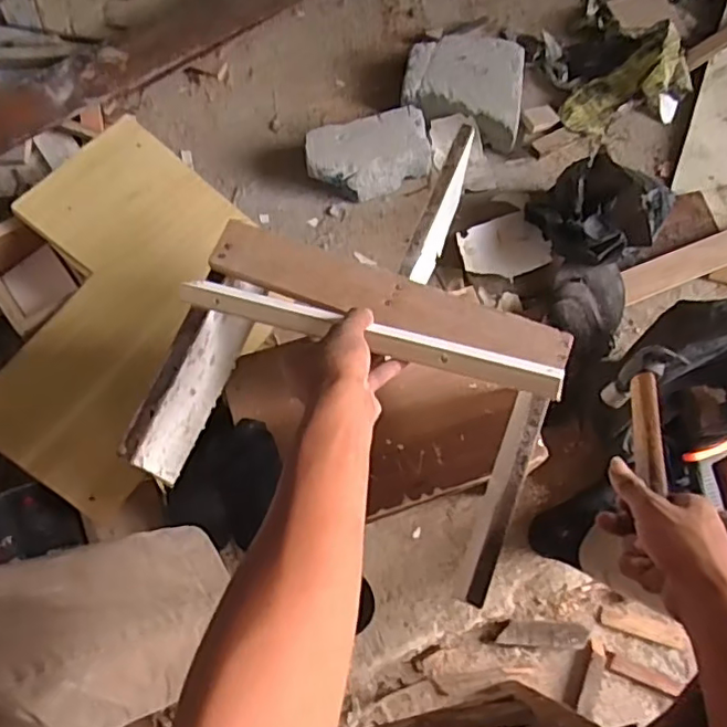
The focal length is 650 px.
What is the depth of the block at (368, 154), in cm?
108.6
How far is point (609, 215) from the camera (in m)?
0.93
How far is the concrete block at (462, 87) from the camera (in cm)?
113.8
